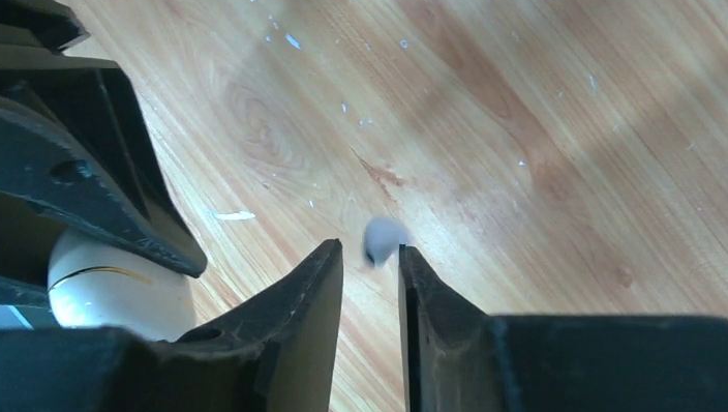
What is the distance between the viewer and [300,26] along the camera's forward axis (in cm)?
20.0

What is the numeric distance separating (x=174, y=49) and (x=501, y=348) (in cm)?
24.6

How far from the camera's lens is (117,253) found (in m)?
0.139

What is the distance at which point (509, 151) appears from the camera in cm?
18.1

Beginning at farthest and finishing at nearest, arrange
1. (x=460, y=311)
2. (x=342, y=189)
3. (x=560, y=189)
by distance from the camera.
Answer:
(x=342, y=189), (x=560, y=189), (x=460, y=311)

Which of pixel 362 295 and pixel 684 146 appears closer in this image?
pixel 684 146

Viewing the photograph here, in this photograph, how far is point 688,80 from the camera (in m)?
0.146

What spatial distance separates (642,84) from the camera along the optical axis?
0.500 feet

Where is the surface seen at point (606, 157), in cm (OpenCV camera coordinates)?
(9.4, -1.9, 16.6)

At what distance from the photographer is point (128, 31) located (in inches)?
9.54

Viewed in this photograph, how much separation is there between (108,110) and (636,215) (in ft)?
0.627

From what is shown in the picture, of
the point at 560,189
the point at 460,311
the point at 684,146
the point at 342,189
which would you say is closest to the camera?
the point at 460,311

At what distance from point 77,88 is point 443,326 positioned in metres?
0.127

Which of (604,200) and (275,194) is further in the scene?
(275,194)

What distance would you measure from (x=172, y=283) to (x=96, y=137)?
5.3cm

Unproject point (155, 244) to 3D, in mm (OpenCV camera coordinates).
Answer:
(-67, 12, 146)

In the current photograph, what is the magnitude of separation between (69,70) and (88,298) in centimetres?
6.2

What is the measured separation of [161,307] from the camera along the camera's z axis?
145 millimetres

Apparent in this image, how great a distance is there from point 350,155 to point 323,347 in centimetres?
11.8

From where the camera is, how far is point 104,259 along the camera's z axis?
13.4cm

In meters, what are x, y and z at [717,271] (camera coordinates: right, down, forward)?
(0.136, 0.025, 0.163)

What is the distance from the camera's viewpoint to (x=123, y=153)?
0.142 m

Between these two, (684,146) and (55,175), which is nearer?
(55,175)
